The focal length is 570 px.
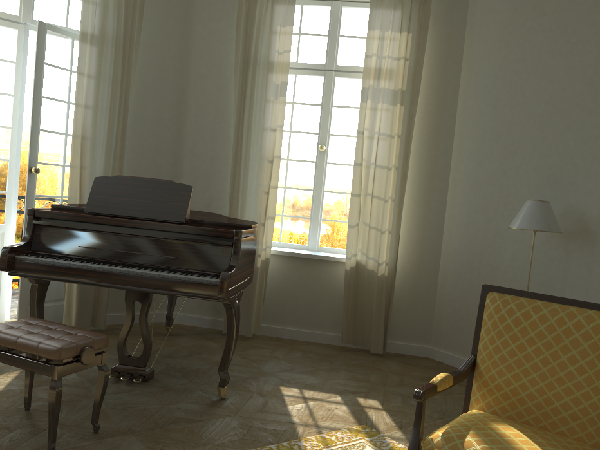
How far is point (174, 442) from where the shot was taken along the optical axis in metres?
3.13

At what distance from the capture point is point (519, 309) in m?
2.51

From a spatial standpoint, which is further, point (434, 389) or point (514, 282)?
point (514, 282)

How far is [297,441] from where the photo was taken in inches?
129

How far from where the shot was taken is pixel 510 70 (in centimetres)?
490

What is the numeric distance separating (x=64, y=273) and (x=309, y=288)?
255 cm

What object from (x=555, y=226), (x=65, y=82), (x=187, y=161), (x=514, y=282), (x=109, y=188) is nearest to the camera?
(x=109, y=188)

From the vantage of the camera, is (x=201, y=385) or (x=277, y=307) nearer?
(x=201, y=385)

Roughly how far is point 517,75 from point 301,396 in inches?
125

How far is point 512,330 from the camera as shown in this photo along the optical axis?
2.51m

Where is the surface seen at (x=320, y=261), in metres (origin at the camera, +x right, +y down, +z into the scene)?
(0.20, 0.36, 5.57)

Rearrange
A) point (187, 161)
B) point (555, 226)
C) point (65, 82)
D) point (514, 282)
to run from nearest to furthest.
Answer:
point (555, 226) < point (514, 282) < point (65, 82) < point (187, 161)

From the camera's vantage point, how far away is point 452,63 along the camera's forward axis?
532 centimetres

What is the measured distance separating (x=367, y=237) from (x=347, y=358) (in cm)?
113

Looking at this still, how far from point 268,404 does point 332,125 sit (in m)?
3.03

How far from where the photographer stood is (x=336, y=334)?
557 cm

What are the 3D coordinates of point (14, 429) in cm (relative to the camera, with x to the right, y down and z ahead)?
(-156, 112, 311)

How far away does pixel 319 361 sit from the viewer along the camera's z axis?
4955 millimetres

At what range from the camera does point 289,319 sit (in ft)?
18.5

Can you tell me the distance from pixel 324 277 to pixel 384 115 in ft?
5.39

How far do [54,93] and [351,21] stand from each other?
292 centimetres

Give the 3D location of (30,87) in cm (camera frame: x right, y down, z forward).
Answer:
(-545, -278, 1151)

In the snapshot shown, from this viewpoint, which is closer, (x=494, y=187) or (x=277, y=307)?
(x=494, y=187)
